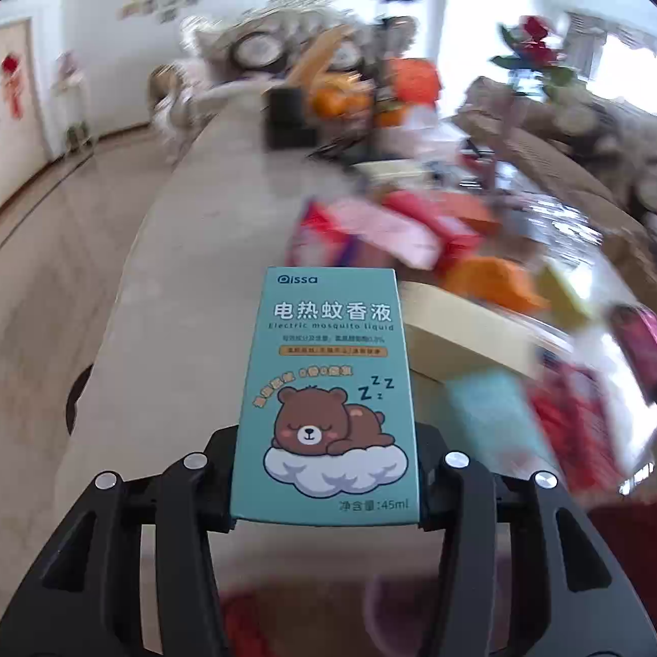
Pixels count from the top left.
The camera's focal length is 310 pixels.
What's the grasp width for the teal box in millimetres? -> ~46 mm
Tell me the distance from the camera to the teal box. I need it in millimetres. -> ~84 mm
